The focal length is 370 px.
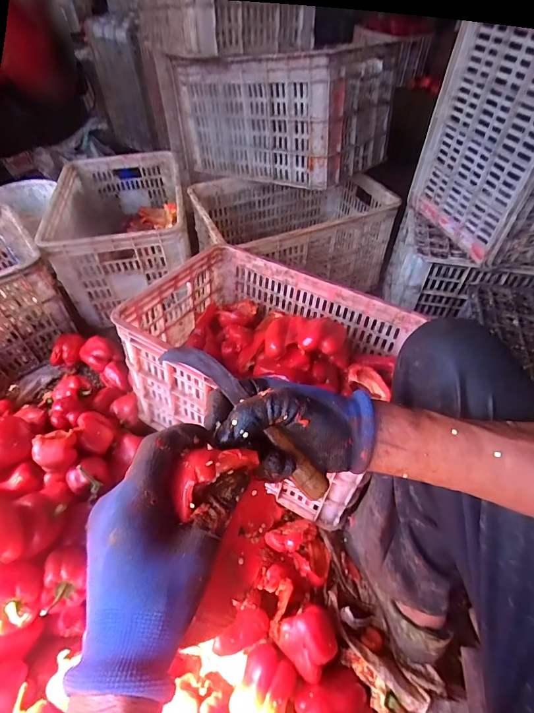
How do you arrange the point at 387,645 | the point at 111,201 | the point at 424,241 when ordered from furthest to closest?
the point at 111,201 > the point at 424,241 > the point at 387,645

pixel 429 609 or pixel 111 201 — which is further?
pixel 111 201

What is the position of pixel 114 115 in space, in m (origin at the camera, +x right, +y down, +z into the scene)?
(-0.820, -1.295, 2.001)

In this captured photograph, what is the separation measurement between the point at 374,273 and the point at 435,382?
2.824 feet

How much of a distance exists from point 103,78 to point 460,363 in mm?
2278

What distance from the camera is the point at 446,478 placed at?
0.32m

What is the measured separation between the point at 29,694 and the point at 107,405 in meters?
0.53

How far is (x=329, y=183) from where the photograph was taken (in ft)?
3.09

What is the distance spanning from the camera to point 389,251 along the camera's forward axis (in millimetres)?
1145

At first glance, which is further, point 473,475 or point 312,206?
point 312,206

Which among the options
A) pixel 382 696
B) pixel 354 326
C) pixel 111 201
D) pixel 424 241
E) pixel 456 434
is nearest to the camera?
pixel 456 434

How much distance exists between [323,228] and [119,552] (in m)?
0.87

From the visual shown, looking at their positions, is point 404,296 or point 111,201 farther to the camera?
point 111,201

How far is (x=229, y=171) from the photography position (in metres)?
1.14

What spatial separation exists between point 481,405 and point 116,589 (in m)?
0.35

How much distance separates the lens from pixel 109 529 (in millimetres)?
225

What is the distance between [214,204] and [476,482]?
1.07 meters

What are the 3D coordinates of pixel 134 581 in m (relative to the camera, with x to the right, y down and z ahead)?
(-0.077, 0.131, 0.216)

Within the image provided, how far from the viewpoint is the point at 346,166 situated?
945mm

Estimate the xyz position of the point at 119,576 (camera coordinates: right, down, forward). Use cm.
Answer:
(-8.6, 12.8, 21.7)

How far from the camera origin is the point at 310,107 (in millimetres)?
849

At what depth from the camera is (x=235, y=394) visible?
1.073 ft

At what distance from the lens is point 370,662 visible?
1.858ft
